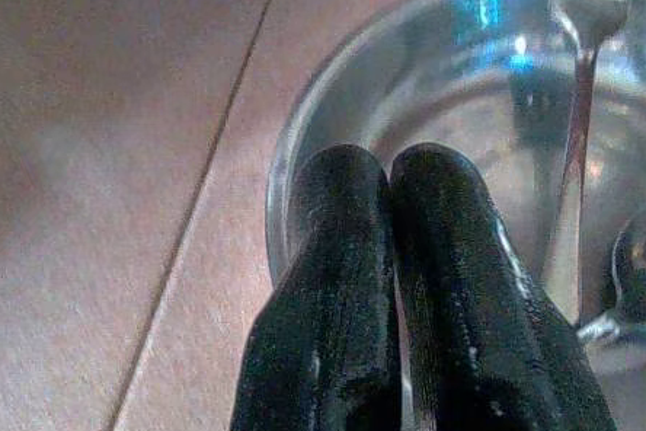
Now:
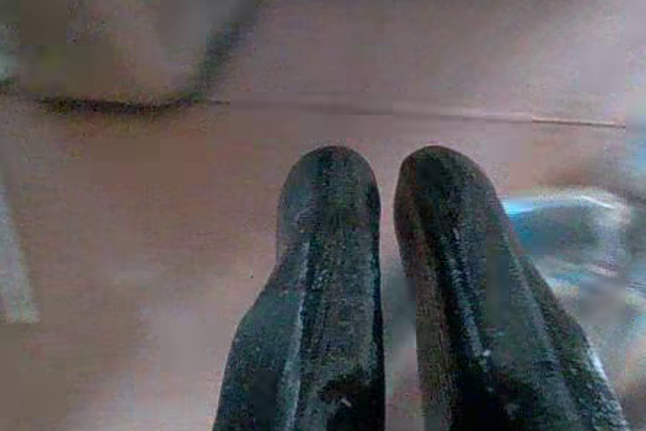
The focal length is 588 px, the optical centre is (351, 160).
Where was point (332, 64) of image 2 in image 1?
out of view
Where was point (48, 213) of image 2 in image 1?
out of view
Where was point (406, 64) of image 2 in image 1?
out of view
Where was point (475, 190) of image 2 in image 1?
on the gripper
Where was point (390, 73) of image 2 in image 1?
out of view
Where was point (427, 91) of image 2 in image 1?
out of view
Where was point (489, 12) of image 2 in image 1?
out of view
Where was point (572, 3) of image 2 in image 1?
out of view
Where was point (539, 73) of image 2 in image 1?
out of view
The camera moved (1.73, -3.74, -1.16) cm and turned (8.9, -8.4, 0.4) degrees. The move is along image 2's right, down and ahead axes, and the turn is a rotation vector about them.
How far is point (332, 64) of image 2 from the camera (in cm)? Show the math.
In image 1: out of view, so can't triangulate
Estimated depth: about 29.9 cm
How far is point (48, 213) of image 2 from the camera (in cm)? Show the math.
In image 1: out of view, so can't triangulate
Estimated depth: about 26.5 cm
